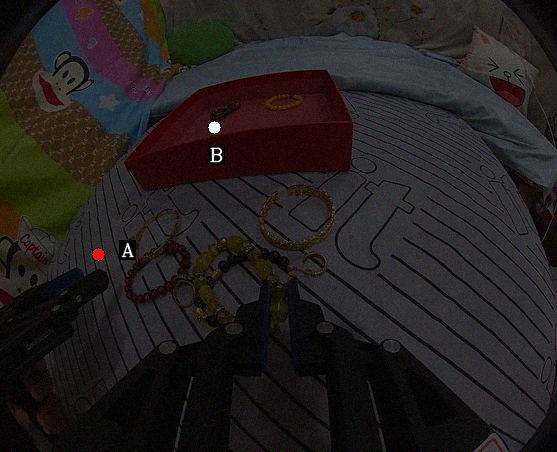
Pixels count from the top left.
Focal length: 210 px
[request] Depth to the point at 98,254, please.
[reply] 18.5 cm
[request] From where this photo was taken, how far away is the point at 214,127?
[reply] 29.7 cm
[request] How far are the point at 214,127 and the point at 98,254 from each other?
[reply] 24.7 cm
